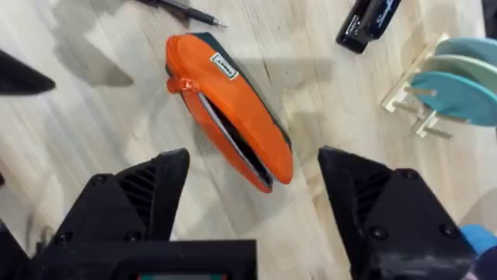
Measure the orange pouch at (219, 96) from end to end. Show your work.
True size ≈ 22.6 cm
Endpoints: (169, 37), (290, 181)
Size in the image = √((290 - 169)² + (181 - 37)²) = 188 px
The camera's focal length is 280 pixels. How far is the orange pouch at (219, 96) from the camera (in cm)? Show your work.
Distance = focal length · true size / size in the image = 280 · 22.6 / 188 = 33.7 cm
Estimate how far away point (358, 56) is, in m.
0.404
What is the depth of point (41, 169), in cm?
40.7
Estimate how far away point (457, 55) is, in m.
0.341
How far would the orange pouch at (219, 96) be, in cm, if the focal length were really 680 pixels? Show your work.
Distance = focal length · true size / size in the image = 680 · 22.6 / 188 = 81.7 cm
